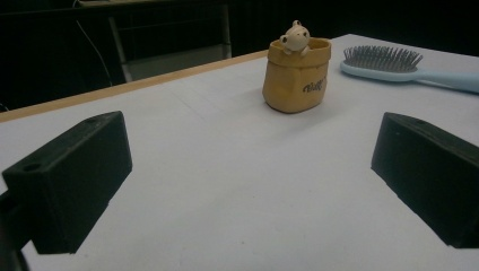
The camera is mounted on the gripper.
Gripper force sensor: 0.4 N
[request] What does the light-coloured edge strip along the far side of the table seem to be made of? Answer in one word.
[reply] Wood
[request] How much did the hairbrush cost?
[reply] The photo doesn't show what the hairbrush cost.
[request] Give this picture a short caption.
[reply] Gripper facing items on a white table
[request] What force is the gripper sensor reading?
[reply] 0.4 N
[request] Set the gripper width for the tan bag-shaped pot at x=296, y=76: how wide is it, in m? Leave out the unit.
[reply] 0.074
